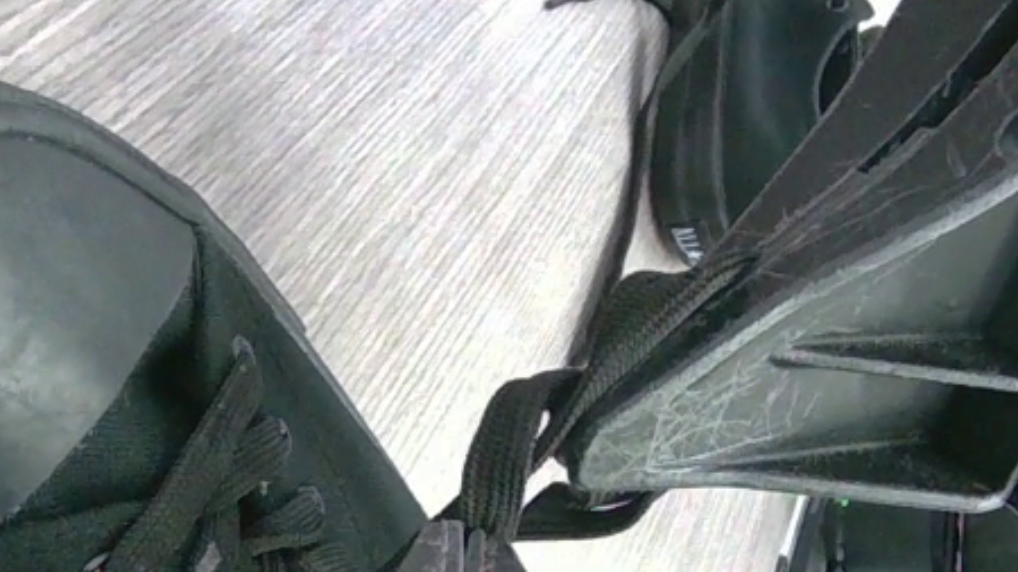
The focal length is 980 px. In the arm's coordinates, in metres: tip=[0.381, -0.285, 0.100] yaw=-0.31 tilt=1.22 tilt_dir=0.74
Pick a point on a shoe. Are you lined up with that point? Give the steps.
Shoe: at (78, 478)
Going straight down, the gripper lands at: (277, 538)
Offset right in the image ≈ -0.040 m
Offset up in the image ≈ 0.010 m
Image right, in the arm's axes = (cos(yaw), sin(yaw)) = (cos(-0.31), sin(-0.31)) = (0.952, -0.305)
Image up, in the arm's axes = (-sin(yaw), cos(yaw)) = (0.305, 0.952)
Move = offset right × image right + offset up × image up = -0.040 × (0.952, -0.305) + 0.010 × (0.305, 0.952) = (-0.035, 0.022) m
New position = tip + move = (0.381, -0.285) + (-0.035, 0.022) = (0.346, -0.263) m
Distance to move = √((-0.035)² + 0.022²) = 0.041 m
Lined up (within 0.02 m)? 0.041 ≥ 0.02, so no
